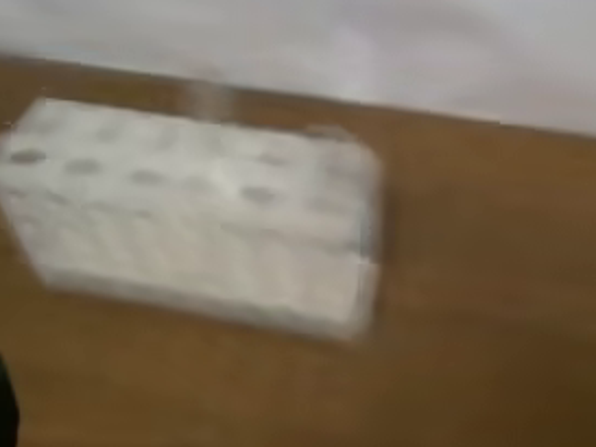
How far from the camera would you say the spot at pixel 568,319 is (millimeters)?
around 374 mm
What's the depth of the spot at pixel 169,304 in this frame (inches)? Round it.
around 16 in
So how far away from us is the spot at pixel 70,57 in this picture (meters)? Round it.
around 0.55 m
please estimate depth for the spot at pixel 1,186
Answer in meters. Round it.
around 0.35 m
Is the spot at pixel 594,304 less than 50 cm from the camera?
yes
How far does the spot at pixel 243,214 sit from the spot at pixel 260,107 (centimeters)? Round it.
around 20 cm
